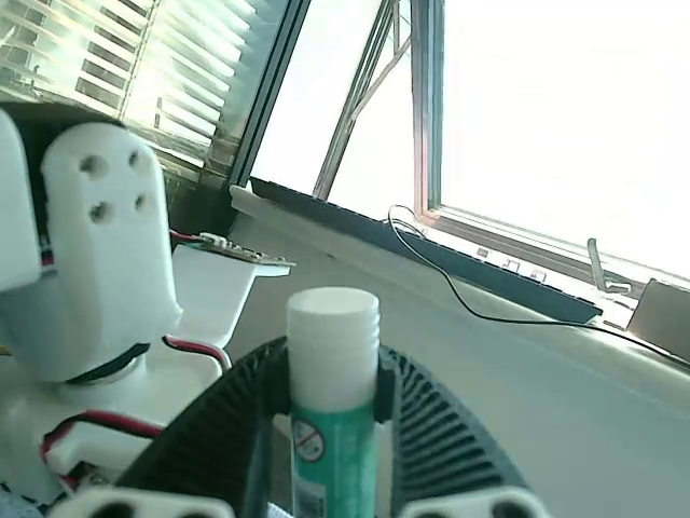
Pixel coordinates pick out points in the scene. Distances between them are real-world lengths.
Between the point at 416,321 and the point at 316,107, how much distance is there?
45.4cm

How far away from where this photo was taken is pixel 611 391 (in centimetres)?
38.9

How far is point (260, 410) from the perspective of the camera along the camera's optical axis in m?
0.10

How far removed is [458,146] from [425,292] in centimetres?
51.3

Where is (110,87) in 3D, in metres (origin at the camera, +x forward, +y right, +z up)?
(0.610, -0.309, 0.215)

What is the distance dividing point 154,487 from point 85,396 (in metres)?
0.07

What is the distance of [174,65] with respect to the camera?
655 millimetres

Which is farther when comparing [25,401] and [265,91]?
[265,91]

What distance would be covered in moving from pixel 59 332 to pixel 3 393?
0.04 metres

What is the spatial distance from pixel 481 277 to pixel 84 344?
0.38 meters

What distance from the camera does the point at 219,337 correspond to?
0.564 feet

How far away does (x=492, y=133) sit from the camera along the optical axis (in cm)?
85.7

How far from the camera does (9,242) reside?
95mm

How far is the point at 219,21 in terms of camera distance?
2.227 feet

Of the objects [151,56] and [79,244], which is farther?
[151,56]

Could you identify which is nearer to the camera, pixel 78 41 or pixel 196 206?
pixel 78 41

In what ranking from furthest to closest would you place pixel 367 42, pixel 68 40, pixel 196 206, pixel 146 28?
pixel 367 42, pixel 196 206, pixel 146 28, pixel 68 40

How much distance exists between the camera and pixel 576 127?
0.76 metres

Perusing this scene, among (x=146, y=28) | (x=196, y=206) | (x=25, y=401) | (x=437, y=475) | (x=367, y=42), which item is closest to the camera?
(x=437, y=475)

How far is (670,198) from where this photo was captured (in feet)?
2.32

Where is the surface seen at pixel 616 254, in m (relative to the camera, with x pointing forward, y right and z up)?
(0.784, 0.415, 0.009)

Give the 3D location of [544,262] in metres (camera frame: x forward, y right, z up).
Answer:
(0.845, 0.325, -0.006)

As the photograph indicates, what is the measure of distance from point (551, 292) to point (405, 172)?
596 millimetres
